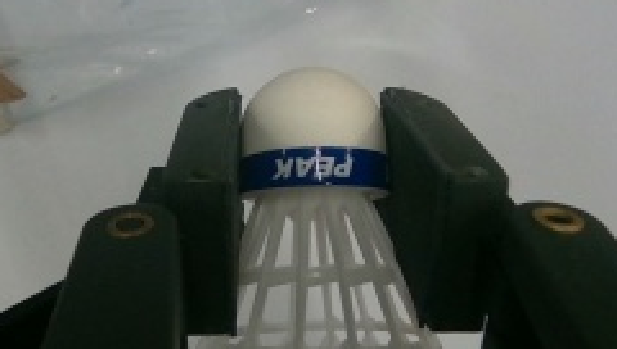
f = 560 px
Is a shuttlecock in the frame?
yep
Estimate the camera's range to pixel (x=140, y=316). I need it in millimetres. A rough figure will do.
61
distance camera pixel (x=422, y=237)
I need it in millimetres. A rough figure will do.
90
